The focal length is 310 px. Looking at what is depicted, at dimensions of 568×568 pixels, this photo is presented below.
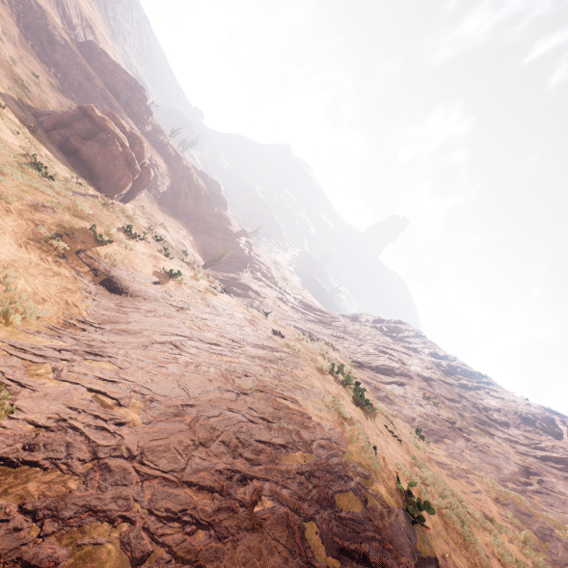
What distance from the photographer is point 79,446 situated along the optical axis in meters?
3.75

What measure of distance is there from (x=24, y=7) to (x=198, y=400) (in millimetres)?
54145

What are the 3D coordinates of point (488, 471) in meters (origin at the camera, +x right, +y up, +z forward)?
(10.12, -9.27, 15.63)

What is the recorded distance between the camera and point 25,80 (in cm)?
2681

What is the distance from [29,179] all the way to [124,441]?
11.2 m

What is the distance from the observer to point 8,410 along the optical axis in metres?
3.74

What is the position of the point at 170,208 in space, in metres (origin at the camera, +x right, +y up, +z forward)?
(-19.27, 12.73, 51.60)

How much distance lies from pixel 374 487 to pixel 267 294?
40.7m

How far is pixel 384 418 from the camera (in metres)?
12.4

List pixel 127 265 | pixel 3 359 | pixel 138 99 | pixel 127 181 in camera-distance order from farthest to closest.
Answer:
1. pixel 138 99
2. pixel 127 181
3. pixel 127 265
4. pixel 3 359

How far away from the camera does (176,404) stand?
5.17 m

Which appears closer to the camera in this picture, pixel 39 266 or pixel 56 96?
pixel 39 266

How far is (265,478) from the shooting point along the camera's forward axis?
4636 mm

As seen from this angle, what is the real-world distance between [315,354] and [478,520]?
267 inches

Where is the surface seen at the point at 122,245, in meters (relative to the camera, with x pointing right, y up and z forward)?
(-6.12, 1.47, 11.57)

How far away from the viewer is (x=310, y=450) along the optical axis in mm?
5506

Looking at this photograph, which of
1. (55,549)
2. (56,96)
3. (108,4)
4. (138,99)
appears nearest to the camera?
(55,549)

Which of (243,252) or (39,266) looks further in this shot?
(243,252)

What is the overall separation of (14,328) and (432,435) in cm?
1896

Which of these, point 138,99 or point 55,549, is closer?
point 55,549

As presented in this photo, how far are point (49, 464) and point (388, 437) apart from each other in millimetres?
8734

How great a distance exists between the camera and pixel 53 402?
414 cm

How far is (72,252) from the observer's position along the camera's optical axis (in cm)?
919
